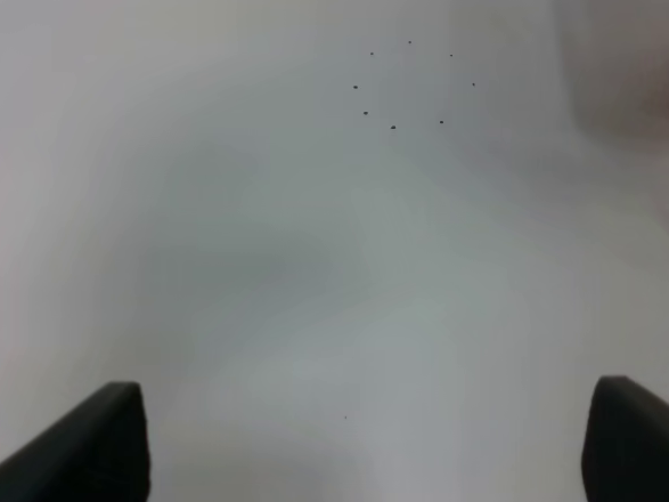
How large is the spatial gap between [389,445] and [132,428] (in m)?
0.27

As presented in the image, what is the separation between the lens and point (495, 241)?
42.8 centimetres

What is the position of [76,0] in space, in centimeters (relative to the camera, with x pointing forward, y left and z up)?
(57.5, 20.9, 20.3)

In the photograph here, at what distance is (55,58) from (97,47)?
3.2cm

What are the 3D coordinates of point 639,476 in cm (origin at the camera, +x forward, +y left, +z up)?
(10.3, -4.6, -3.4)

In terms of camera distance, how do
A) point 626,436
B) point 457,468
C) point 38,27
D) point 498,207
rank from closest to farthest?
1. point 626,436
2. point 457,468
3. point 498,207
4. point 38,27

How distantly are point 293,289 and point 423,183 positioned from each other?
114mm

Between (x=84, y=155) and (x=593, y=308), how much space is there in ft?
1.13

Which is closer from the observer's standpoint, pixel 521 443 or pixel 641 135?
pixel 521 443

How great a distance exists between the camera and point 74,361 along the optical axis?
1.311ft

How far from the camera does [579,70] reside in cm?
50.4

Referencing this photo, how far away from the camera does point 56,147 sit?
0.49 meters

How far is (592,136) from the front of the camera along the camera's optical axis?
0.47m

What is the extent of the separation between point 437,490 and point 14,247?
0.30m

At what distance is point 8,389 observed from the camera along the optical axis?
39.3cm

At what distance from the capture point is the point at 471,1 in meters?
0.55

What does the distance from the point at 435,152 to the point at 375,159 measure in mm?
41

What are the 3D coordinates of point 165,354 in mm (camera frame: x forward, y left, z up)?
(398, 96, -59)

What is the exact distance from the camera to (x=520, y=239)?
0.43 m

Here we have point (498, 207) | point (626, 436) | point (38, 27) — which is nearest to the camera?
point (626, 436)

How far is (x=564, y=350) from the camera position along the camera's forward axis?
1.269 feet

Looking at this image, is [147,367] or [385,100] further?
[385,100]

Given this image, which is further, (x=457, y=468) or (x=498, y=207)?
(x=498, y=207)
